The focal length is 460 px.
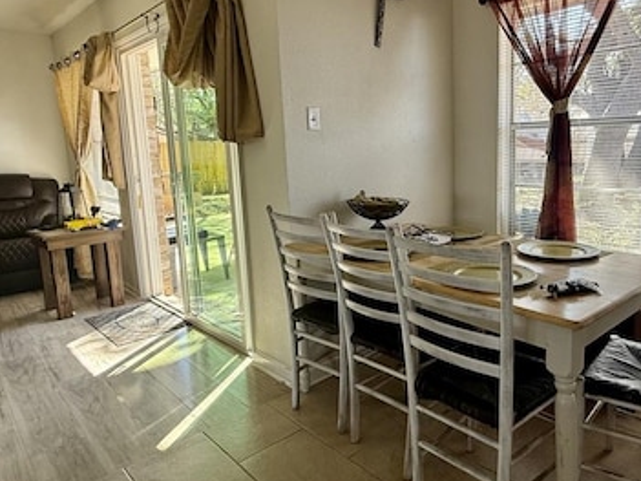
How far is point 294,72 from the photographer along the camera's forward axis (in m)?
2.22

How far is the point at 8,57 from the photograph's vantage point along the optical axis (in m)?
5.19

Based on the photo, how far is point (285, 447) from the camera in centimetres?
203

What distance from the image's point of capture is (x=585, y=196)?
2.31 metres

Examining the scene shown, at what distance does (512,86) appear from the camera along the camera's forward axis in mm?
2610

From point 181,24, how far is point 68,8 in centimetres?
251

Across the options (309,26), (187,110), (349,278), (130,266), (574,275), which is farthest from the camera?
(130,266)

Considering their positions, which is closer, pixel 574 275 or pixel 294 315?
pixel 574 275

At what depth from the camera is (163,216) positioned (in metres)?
4.06

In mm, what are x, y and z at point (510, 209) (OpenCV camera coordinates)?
(1224, -200, 2745)

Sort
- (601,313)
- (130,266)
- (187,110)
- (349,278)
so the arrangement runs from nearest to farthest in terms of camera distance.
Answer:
(601,313), (349,278), (187,110), (130,266)

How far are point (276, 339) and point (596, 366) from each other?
65.9 inches

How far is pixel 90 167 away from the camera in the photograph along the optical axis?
5.06 metres

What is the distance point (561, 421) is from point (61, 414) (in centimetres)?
230

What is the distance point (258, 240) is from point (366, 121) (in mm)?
876

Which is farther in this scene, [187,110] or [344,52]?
[187,110]

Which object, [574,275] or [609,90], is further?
[609,90]

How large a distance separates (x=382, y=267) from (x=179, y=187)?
1.99m

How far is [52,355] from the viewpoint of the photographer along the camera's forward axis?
3.27 m

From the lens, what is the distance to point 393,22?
8.31ft

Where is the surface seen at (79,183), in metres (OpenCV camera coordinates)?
(-2.36, -0.61, 5.26)

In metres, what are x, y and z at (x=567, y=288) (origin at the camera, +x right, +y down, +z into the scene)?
(0.79, 0.15, 1.34)

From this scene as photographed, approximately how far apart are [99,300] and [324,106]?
2.89 m
